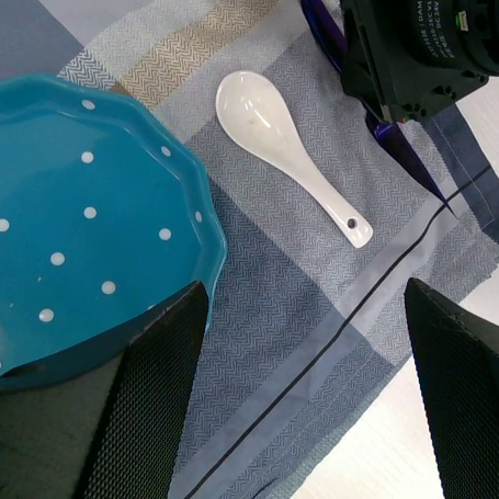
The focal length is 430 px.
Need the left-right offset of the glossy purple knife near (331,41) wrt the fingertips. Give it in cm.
right: 1.7
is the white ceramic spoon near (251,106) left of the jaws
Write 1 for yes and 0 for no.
1
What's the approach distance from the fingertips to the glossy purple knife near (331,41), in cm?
19.8
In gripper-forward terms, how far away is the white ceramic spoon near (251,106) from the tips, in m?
0.148
